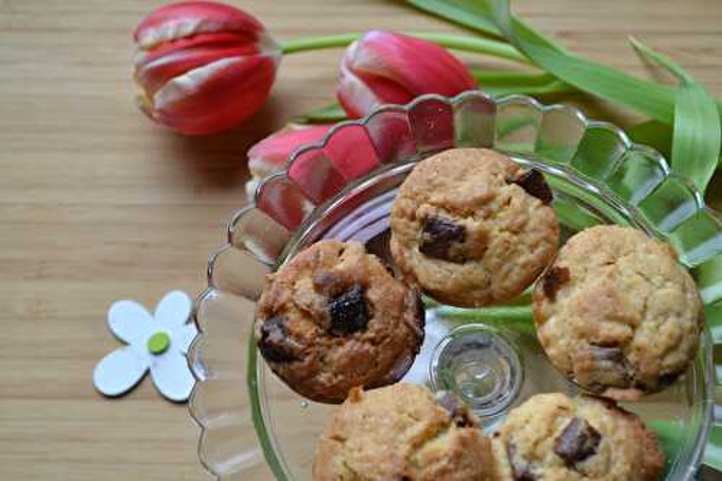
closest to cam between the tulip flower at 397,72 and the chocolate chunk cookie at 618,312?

The chocolate chunk cookie, it seems.

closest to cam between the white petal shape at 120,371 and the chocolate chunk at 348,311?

The chocolate chunk, it seems.

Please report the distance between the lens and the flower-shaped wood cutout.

Around 54.0 centimetres.

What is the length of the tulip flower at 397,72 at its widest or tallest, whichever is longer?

5.5 centimetres, roughly.

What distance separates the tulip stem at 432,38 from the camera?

Maybe 56.6 centimetres.

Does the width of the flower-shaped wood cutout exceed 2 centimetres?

Yes.

